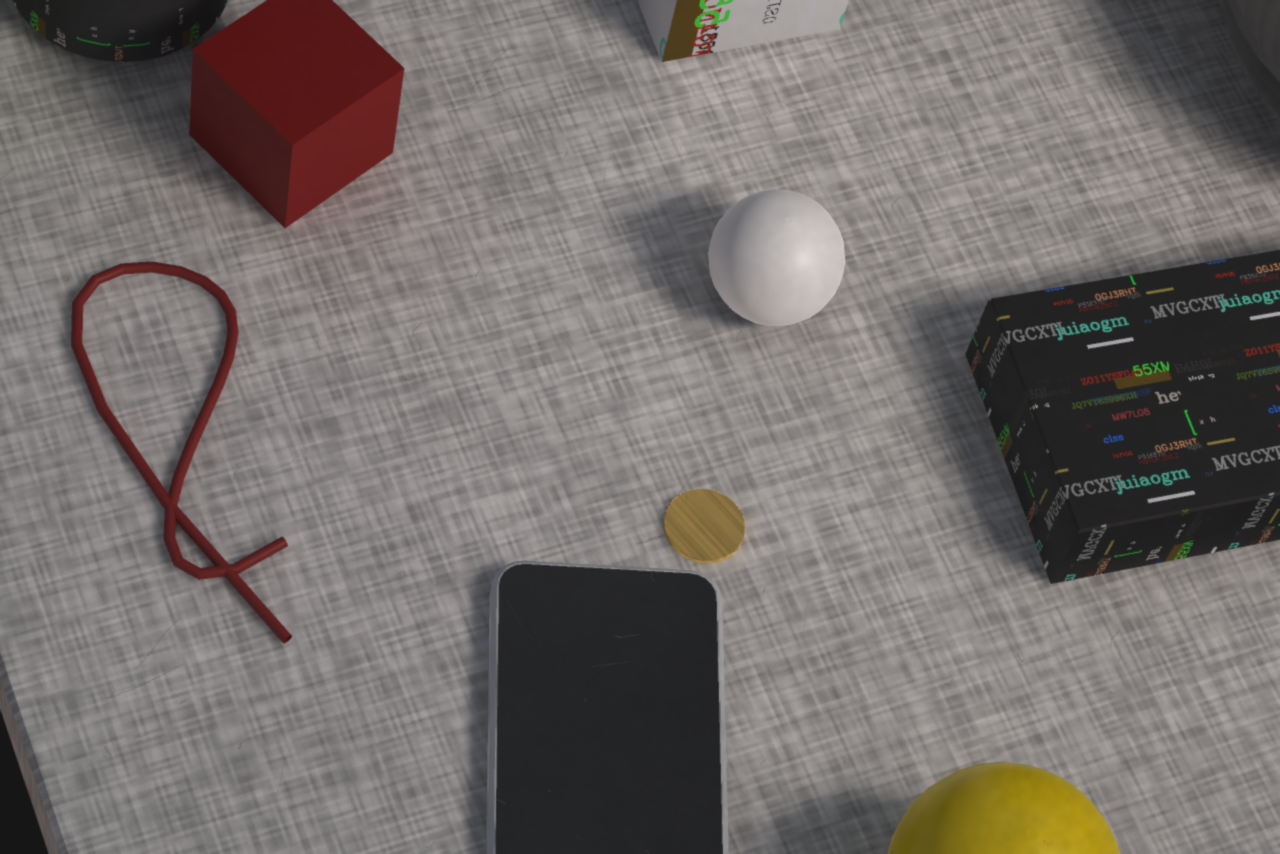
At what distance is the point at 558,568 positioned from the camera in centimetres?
100.2

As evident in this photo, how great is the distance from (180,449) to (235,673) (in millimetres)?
76

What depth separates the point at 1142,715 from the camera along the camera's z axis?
1014 millimetres

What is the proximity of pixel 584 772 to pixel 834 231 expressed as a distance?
0.192 meters

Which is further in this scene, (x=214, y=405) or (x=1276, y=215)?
(x=1276, y=215)

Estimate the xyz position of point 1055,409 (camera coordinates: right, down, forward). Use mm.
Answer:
(126, -5, 1023)

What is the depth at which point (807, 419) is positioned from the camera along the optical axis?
105.0 centimetres

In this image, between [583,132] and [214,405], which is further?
[583,132]

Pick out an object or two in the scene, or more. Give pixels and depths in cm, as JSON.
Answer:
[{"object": "block", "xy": [294, 103], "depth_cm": 102.6}]

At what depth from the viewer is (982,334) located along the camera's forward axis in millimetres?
1052

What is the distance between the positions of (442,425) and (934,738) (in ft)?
0.583

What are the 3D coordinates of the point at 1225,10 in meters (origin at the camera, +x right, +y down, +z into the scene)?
(0.190, -0.135, 1.093)

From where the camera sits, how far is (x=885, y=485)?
1042 millimetres

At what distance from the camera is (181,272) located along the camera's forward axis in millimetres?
1041

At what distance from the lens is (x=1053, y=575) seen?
1.028m

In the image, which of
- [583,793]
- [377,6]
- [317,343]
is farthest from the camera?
[377,6]

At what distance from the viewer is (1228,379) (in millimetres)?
1038

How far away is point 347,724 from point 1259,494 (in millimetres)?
284
